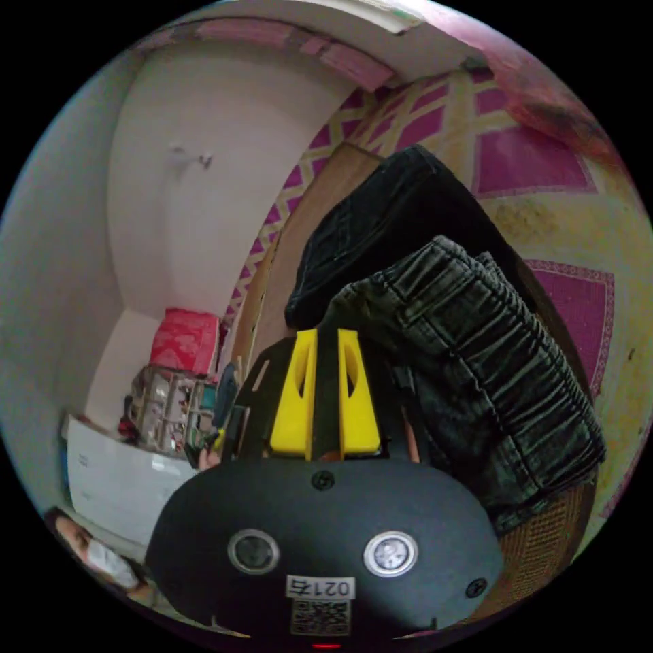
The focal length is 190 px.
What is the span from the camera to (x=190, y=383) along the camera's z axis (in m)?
2.934

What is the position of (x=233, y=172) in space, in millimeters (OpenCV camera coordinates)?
(-934, -1558, 1359)

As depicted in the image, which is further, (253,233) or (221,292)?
(221,292)

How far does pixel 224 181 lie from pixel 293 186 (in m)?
0.730

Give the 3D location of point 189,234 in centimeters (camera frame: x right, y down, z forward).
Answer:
(-173.4, -121.1, 183.9)

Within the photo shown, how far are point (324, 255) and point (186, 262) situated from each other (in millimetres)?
2817

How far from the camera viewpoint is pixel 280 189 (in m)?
1.579

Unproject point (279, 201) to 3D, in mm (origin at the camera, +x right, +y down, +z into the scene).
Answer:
(-512, -1330, 1672)

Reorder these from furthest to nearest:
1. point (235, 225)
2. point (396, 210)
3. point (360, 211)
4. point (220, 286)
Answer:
point (220, 286), point (235, 225), point (360, 211), point (396, 210)

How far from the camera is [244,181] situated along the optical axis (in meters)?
1.463

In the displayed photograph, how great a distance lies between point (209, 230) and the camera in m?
1.855

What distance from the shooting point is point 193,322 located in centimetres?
301.4

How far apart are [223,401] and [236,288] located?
6.871 feet

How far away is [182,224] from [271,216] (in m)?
1.149

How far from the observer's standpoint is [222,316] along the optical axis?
10.598 feet

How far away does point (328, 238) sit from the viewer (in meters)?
0.379

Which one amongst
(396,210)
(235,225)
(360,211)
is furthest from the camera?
(235,225)

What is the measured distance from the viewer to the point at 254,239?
6.648 feet

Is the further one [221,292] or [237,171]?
[221,292]

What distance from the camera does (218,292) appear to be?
2720mm

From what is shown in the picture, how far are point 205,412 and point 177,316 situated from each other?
1.819 m

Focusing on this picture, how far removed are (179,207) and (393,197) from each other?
2.526 metres

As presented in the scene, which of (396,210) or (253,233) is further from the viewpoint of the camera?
(253,233)
